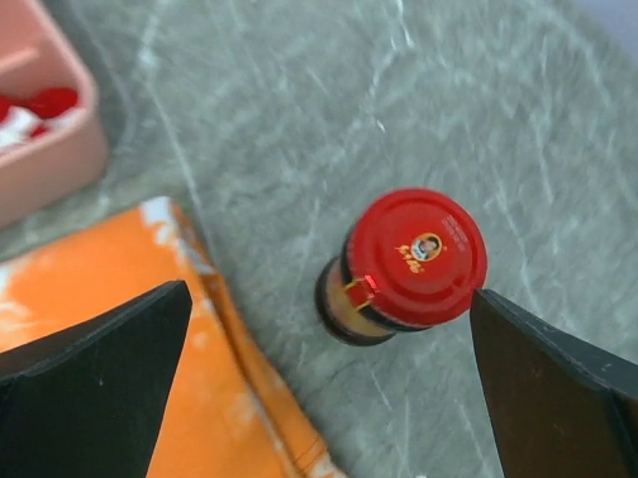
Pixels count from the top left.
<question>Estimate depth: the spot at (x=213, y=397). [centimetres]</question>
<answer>About 28.2 cm.</answer>
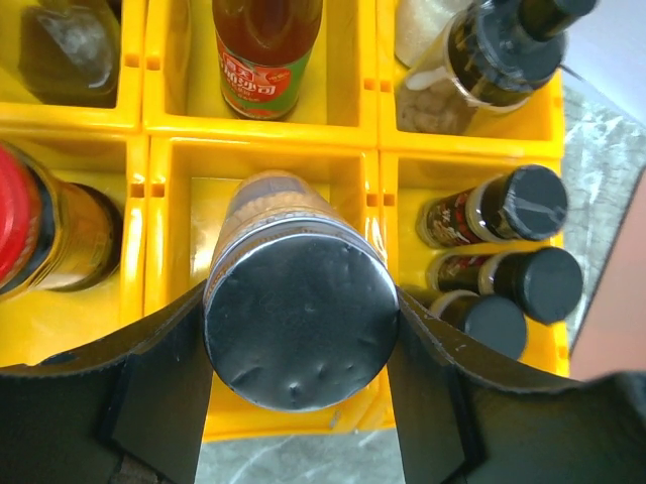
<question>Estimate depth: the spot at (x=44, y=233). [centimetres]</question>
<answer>About 14.5 cm.</answer>
